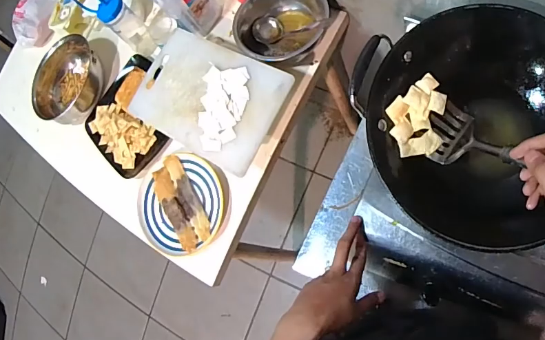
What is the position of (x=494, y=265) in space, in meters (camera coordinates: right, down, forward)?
(0.285, 0.136, 0.501)

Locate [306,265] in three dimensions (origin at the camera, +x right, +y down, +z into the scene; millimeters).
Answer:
(51, 158, 695)

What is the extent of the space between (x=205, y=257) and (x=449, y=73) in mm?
534

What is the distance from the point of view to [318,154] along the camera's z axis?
1.52 meters

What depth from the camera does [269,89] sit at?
27.90 inches

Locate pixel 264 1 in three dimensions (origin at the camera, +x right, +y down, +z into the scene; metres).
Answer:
(-0.028, -0.330, 0.807)

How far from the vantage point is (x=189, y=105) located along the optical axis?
2.480 ft

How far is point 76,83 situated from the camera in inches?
38.65

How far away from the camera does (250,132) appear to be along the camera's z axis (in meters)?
0.70

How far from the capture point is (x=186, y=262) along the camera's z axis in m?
0.79

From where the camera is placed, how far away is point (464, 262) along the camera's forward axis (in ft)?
1.69

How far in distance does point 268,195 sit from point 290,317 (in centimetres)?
113.3

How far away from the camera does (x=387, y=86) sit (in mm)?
499

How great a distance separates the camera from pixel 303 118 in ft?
5.14

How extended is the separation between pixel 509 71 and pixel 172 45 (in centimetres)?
61.7
